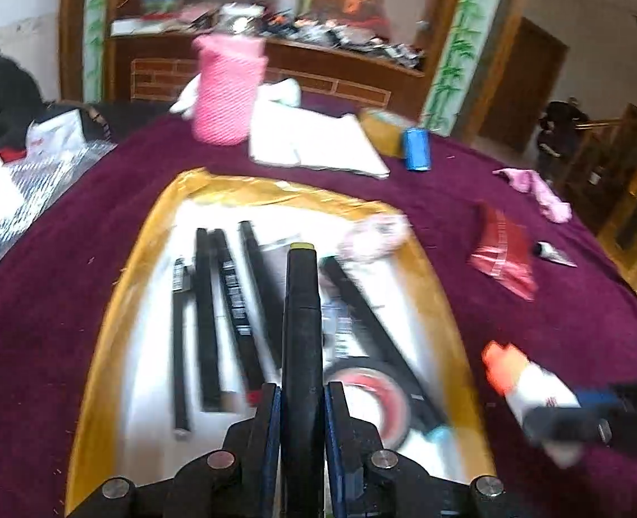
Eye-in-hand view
the spot at (242, 15) depth estimate (inches) ... 12.8
camera range to the spot at (242, 179) (inches) ... 10.5
direct distance the spot at (54, 457)–the spot at (177, 227) (inches) ... 7.1
farther target (the spot at (177, 227), the spot at (413, 496)) ... spot at (177, 227)
the spot at (314, 342) z-depth (inches) ... 4.9
the spot at (427, 487) z-depth (inches) ... 2.5
the spot at (54, 457) observed depth (inches) ... 4.6
